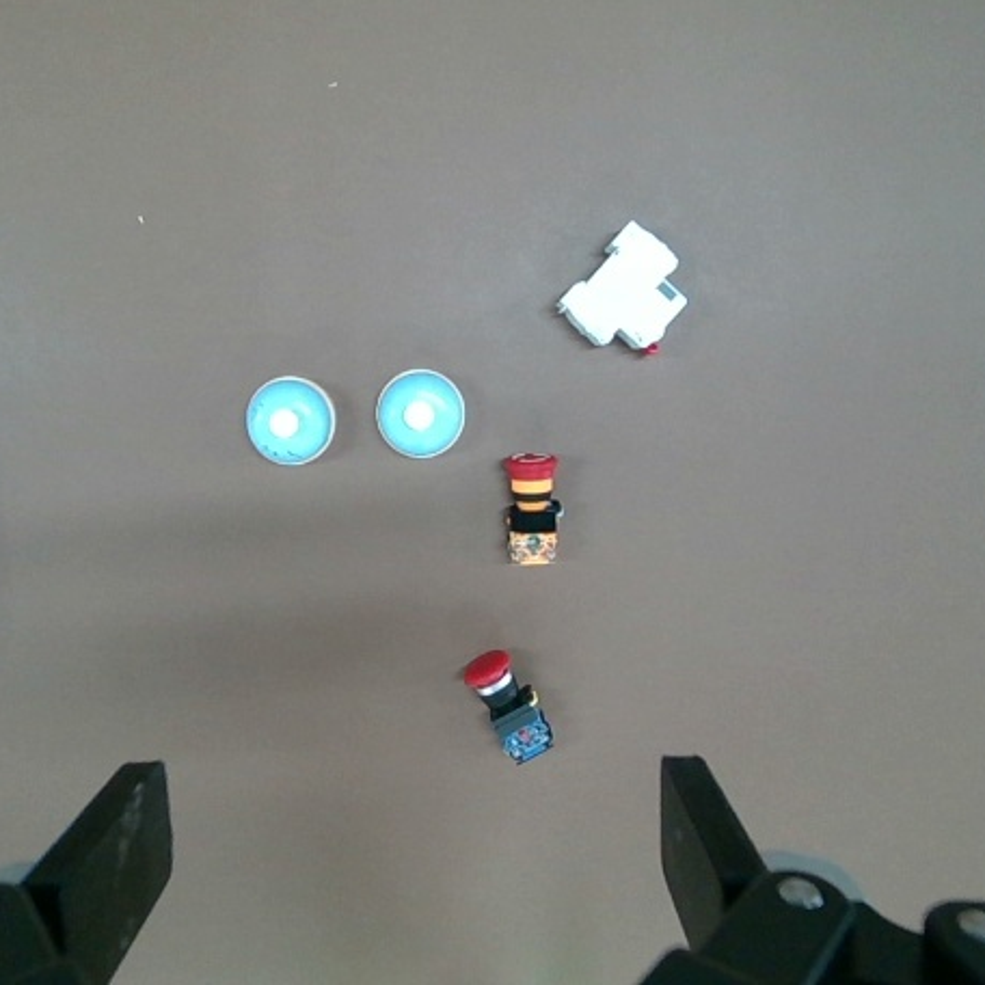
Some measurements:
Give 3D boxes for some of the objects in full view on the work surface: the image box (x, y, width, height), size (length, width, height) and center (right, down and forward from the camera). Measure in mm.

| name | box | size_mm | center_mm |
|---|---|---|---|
| light blue cup | [246, 376, 89, 91] | [61, 55, 40] | [-140, -51, 589] |
| light blue cup | [376, 369, 88, 89] | [57, 57, 34] | [-50, -57, 594] |
| toy figure | [464, 650, 89, 115] | [81, 39, 31] | [14, 156, 627] |

